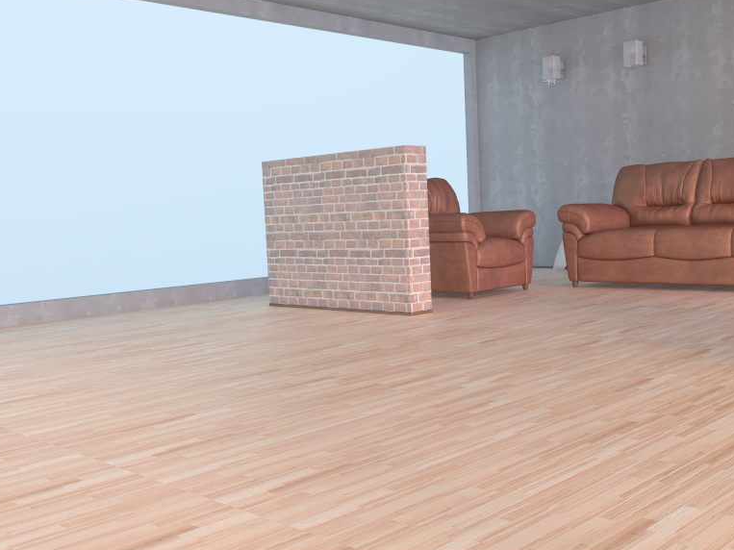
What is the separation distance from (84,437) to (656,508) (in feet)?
5.59

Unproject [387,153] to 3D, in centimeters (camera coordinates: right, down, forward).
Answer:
(13, -76, 537)

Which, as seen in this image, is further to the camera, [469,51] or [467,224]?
[469,51]

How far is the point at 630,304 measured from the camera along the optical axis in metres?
5.41

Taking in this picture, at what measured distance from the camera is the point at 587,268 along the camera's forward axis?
658 centimetres

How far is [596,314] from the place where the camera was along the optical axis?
497 centimetres

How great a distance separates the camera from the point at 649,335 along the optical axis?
13.5 feet

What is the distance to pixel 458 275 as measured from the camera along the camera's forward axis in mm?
6149

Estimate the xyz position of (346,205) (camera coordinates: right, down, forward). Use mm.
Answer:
(-133, -461, 5668)

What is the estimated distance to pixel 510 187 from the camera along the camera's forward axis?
9.13 meters

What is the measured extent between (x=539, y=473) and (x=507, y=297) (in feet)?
13.6

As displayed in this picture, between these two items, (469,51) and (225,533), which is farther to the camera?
(469,51)

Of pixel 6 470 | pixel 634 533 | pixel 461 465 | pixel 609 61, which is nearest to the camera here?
pixel 634 533

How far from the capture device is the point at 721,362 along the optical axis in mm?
3339

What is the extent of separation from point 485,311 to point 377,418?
2809mm

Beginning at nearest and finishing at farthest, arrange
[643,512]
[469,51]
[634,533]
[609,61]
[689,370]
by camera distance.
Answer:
[634,533] → [643,512] → [689,370] → [609,61] → [469,51]

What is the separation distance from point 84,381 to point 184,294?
319cm

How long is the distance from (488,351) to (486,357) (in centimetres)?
15

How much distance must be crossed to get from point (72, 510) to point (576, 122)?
24.3ft

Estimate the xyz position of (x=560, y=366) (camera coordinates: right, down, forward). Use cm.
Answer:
(78, 37, 342)

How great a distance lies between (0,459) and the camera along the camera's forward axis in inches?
95.7

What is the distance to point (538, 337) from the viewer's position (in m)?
4.23

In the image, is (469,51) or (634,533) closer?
(634,533)
